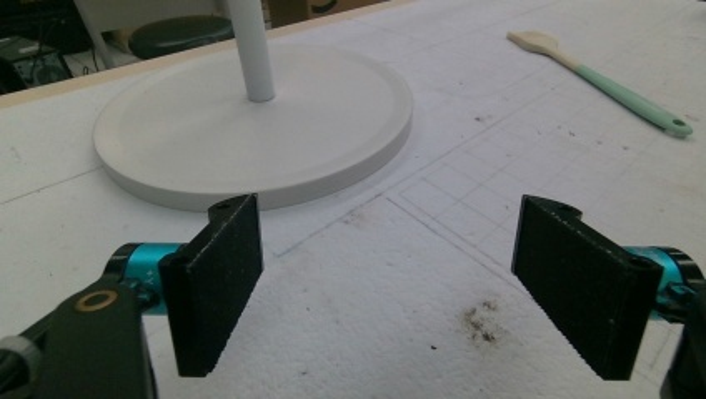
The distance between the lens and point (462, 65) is 13 inches.
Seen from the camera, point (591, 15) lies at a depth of 17 inches.
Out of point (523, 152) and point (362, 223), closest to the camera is point (362, 223).
